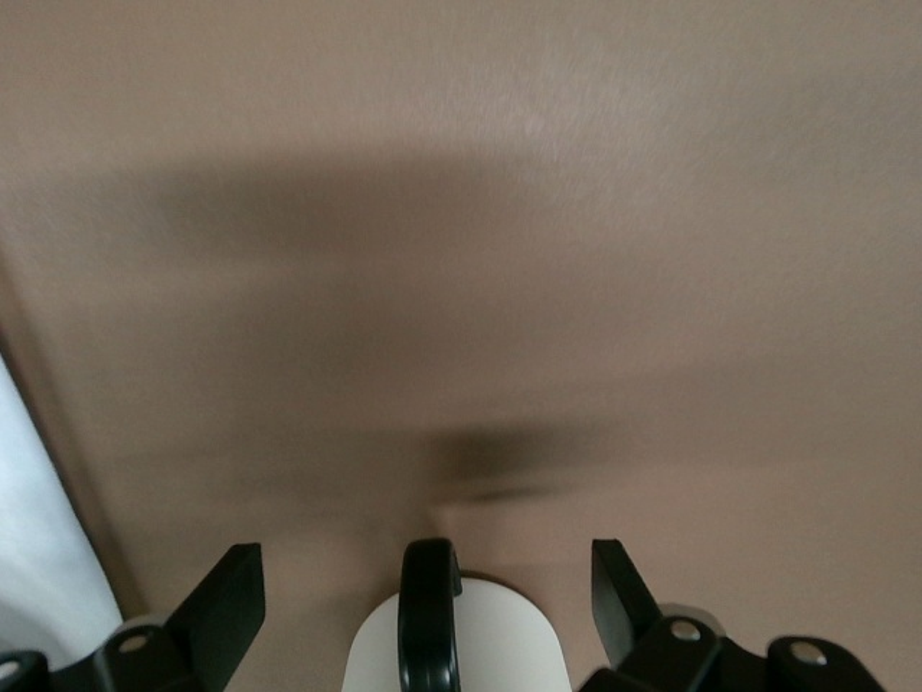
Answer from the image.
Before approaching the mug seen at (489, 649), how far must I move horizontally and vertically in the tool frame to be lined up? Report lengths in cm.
Shift 1.9 centimetres right and 4.6 centimetres down.
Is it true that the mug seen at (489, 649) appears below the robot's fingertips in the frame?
Yes.
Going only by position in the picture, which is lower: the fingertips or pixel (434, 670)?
Pixel (434, 670) is lower in the picture.
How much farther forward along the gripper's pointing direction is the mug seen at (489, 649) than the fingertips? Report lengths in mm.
20 millimetres in the pointing direction.
